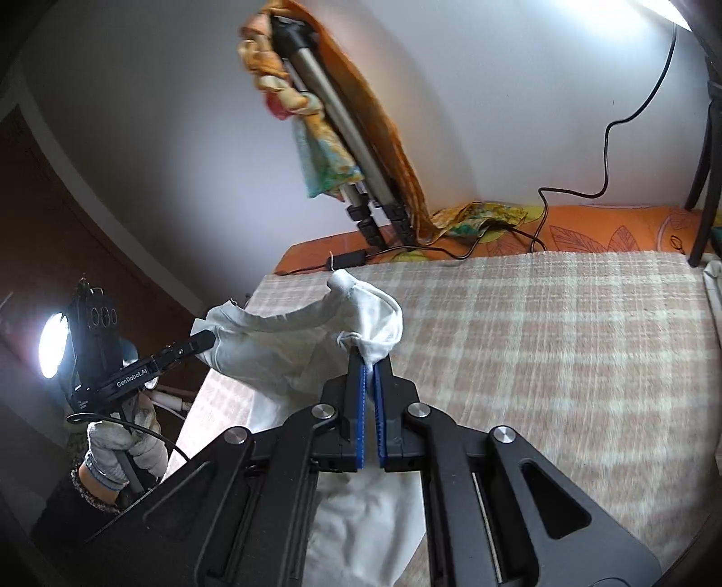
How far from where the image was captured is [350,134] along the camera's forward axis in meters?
0.259

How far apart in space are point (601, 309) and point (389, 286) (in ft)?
0.804

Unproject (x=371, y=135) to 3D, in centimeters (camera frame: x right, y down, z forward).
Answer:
(1.0, -16.3, 26.6)

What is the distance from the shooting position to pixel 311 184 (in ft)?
1.010

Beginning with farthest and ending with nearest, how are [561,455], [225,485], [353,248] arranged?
[353,248] > [561,455] > [225,485]

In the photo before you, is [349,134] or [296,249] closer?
[349,134]

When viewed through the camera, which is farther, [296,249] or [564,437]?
[296,249]

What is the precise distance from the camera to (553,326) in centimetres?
21.1

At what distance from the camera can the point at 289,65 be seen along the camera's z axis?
8.04 inches

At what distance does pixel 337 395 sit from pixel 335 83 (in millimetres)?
280

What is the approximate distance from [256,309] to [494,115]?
477 mm

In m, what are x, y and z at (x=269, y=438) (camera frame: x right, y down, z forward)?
(-0.028, 0.045, 0.071)

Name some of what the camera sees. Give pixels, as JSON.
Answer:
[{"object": "shirt", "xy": [289, 343]}]

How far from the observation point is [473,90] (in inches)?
9.43

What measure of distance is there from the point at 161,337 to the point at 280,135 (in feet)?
4.147

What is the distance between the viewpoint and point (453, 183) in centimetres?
33.1

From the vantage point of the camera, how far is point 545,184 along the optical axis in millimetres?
277

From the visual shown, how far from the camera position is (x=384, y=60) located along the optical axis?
0.759ft
